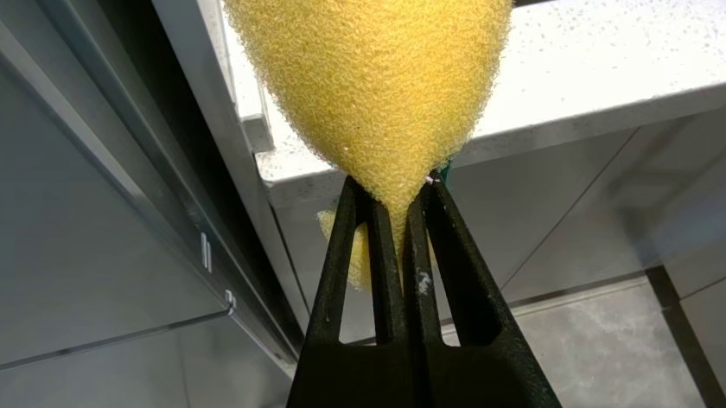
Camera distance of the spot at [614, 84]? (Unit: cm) 39.9 cm, roughly.
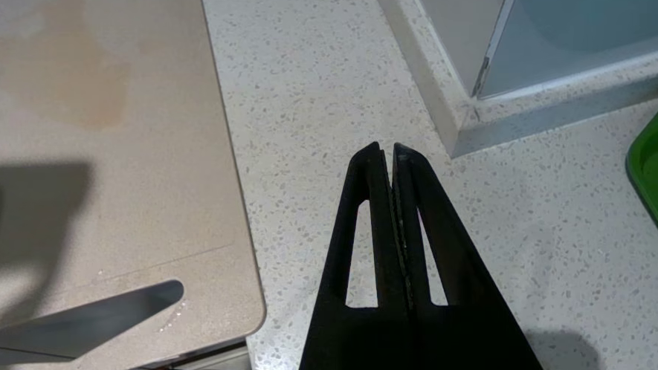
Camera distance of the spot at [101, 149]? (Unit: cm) 38.2 cm, roughly.
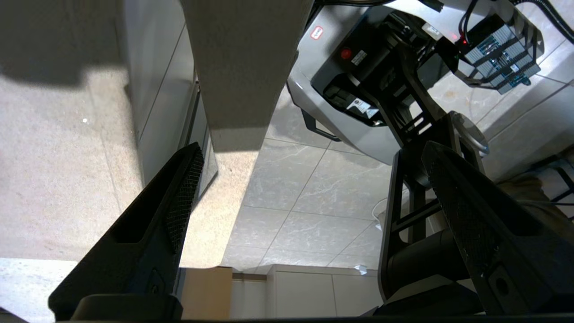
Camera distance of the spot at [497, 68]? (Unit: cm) 71.7 cm, roughly.
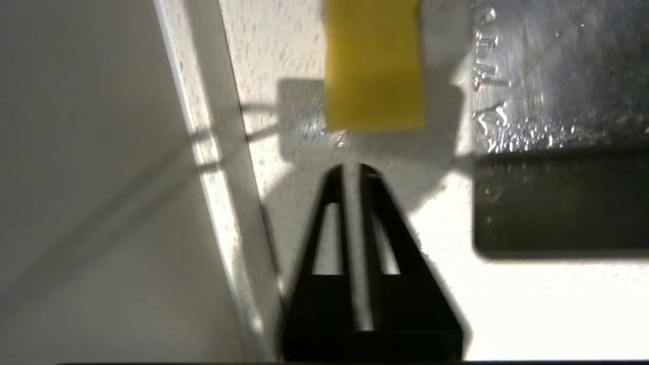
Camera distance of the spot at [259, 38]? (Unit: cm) 21.4 cm, roughly.
